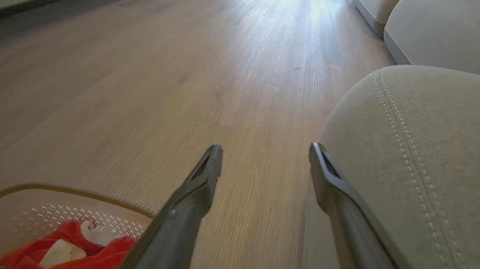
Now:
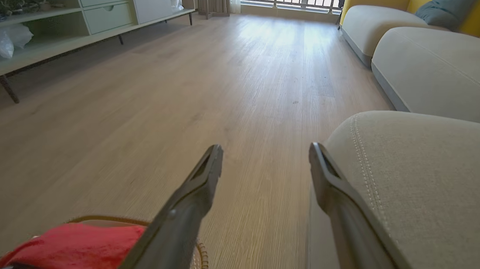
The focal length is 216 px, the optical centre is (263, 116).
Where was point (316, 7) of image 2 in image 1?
out of view
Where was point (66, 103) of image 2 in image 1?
[37, 55]
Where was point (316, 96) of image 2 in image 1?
[320, 63]
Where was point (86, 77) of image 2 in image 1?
[62, 28]
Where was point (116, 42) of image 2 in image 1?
out of view
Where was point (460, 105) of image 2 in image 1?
out of view
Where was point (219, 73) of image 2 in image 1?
[213, 32]
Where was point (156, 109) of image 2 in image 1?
[138, 67]
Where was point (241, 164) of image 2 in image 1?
[232, 132]
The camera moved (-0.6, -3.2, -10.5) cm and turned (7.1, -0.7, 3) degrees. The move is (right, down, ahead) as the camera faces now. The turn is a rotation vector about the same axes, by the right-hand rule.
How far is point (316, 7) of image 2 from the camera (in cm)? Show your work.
Same point in image 1: out of view, so can't triangulate
Depth ≈ 308.4 cm
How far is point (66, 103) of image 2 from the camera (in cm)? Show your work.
Same point in image 1: (37, 55)
Lens distortion: too large to triangulate
Depth ≈ 96.2 cm
